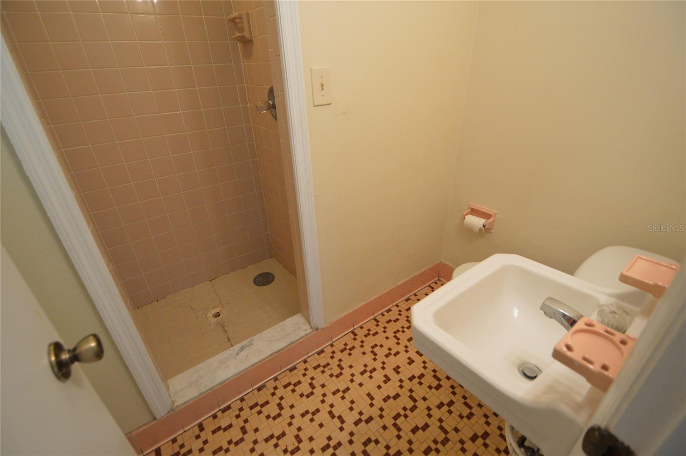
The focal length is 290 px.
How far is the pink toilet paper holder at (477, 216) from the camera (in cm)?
159.8
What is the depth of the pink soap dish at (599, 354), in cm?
44.1
